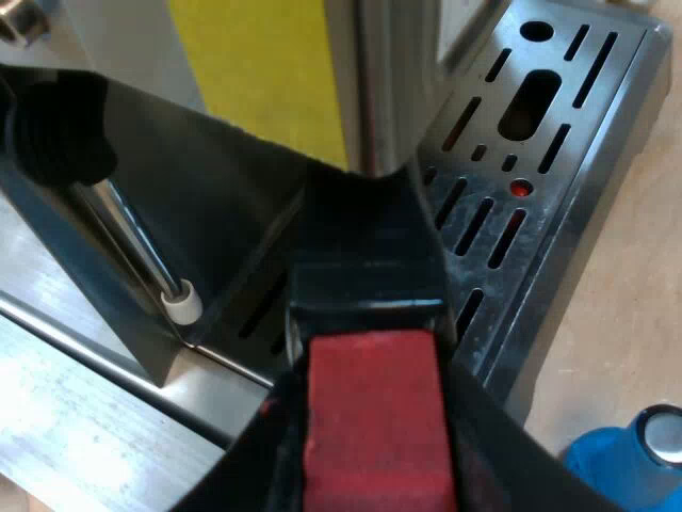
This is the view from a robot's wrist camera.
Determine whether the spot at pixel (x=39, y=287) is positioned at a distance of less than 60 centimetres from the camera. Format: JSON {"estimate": true}
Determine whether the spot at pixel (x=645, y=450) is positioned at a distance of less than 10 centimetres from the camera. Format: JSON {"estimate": false}
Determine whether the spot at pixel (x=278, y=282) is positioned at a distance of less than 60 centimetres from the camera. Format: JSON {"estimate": true}
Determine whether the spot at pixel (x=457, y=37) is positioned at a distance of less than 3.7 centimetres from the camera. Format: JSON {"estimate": false}
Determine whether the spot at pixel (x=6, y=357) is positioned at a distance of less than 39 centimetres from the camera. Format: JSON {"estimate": true}
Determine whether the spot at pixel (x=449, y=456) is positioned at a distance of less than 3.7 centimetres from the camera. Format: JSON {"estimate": false}
